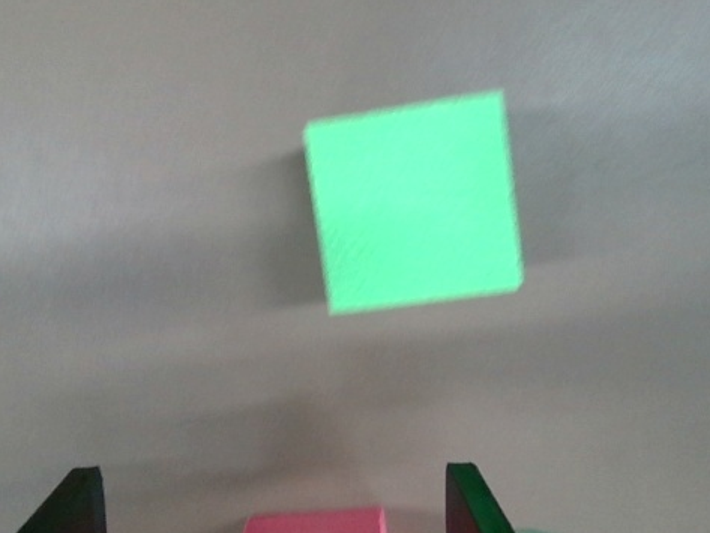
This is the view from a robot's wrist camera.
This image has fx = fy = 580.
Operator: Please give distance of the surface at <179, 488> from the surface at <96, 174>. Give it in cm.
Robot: approx 14.7 centimeters
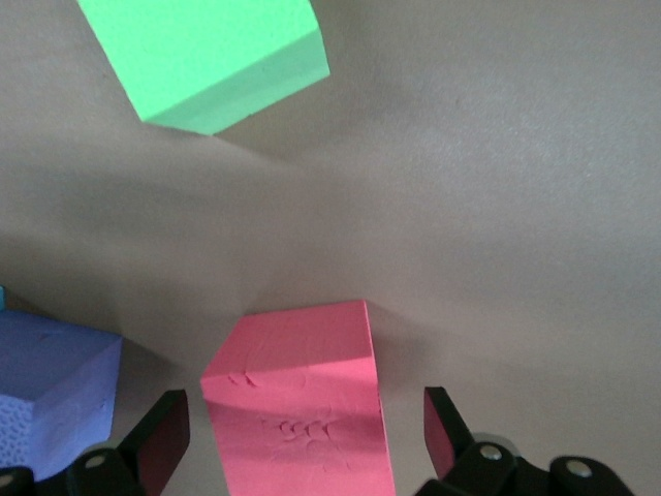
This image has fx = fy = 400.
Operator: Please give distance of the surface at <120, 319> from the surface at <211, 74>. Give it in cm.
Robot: approx 13.9 centimeters
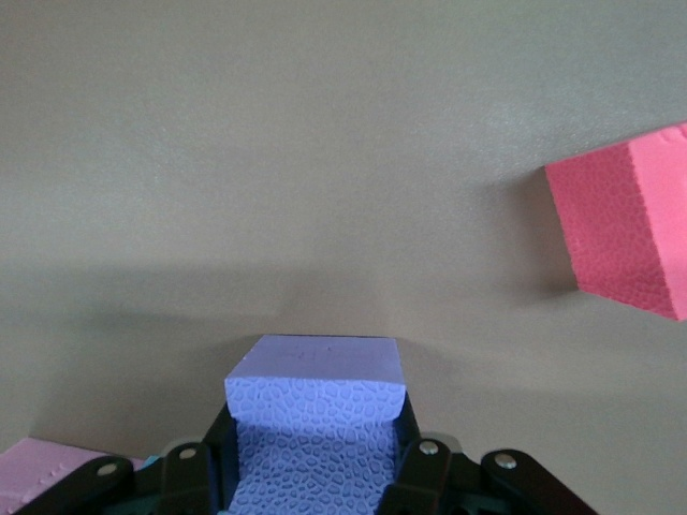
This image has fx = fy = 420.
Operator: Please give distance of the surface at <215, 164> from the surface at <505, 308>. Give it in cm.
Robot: approx 14.9 centimeters
